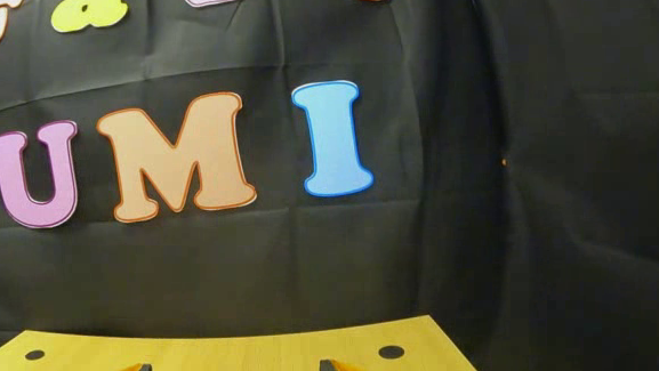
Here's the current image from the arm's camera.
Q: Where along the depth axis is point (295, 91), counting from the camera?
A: roughly 97.9 centimeters
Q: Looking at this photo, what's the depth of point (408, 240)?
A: roughly 103.7 centimeters
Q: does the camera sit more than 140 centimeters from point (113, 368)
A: no
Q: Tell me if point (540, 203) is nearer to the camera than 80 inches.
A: yes
